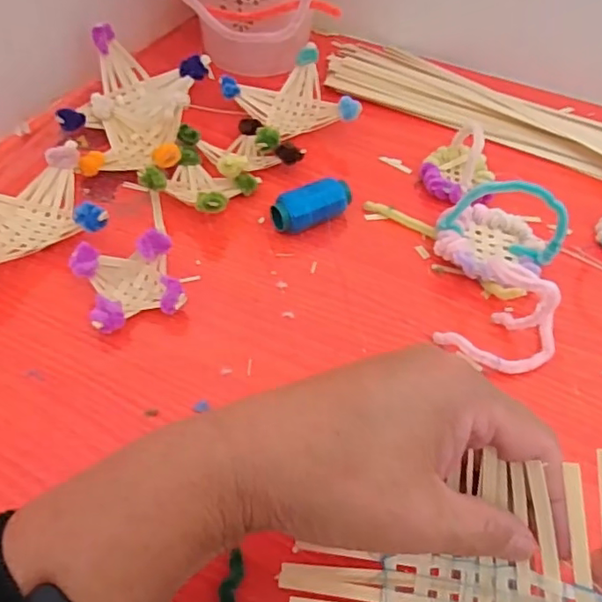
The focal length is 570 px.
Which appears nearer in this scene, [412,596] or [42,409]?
[412,596]

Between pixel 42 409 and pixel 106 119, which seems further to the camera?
pixel 106 119

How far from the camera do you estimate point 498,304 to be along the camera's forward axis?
1.181 feet

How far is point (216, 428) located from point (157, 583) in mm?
52

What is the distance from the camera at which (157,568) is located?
0.18 m

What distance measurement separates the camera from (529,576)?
21.5 centimetres

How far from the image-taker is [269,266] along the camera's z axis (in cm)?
36.8

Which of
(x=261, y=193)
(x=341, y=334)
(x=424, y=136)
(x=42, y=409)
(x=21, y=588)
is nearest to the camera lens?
(x=21, y=588)

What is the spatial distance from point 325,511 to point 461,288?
0.725ft

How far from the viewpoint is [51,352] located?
1.047 ft

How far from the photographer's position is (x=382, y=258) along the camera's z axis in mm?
376

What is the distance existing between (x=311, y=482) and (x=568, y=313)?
0.25m

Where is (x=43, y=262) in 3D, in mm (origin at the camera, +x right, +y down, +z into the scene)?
(-162, -24, 361)

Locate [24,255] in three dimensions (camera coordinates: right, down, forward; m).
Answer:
(-0.173, -0.028, 0.359)

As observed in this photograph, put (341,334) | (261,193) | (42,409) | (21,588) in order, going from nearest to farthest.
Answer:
1. (21,588)
2. (42,409)
3. (341,334)
4. (261,193)

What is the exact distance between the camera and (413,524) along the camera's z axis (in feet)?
0.59

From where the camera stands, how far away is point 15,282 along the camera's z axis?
1.160 ft

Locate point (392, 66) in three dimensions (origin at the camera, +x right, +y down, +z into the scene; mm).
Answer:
(81, -207, 507)

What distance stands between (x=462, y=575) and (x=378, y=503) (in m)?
0.07

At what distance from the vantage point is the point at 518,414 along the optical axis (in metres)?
0.20

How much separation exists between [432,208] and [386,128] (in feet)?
0.30

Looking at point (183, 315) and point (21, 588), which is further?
point (183, 315)

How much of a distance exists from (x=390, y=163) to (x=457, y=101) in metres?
0.10
